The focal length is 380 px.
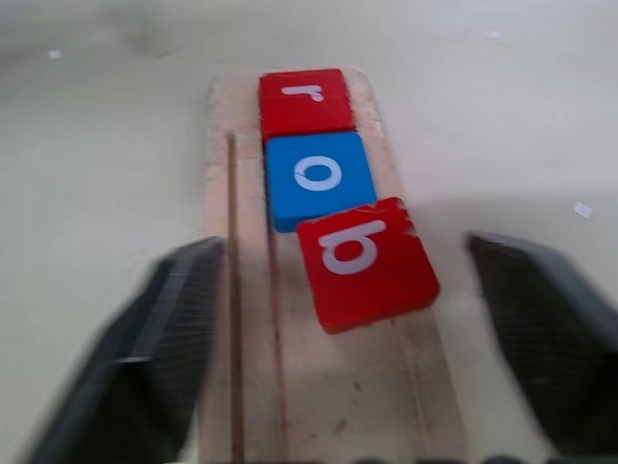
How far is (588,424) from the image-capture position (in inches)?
2.50

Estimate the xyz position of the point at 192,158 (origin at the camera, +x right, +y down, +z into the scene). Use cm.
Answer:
(-3.9, -2.6, 13.3)

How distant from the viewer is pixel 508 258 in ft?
0.267

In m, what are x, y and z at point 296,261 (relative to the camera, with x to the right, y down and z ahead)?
(-0.002, 0.009, 0.111)

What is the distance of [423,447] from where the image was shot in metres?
0.086

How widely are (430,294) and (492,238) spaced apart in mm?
20

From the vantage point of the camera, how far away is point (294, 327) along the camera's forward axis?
0.102 metres

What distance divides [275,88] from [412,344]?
9.8 cm

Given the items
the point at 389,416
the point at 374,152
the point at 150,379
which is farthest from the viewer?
the point at 374,152

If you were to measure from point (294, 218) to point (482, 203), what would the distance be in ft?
0.203

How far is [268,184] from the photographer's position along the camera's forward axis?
0.125 m

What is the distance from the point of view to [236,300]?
0.342ft

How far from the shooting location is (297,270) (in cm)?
11.0

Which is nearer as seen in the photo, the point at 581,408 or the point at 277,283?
the point at 581,408

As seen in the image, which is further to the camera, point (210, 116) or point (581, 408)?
point (210, 116)

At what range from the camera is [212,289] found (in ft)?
0.310

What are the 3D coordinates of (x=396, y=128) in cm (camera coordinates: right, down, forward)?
(3.4, -3.8, 14.1)

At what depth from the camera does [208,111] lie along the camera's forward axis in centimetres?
14.5

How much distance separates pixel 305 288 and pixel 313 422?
3.4 centimetres

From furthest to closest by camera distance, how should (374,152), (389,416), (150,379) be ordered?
(374,152) → (389,416) → (150,379)

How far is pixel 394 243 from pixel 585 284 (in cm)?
4.4
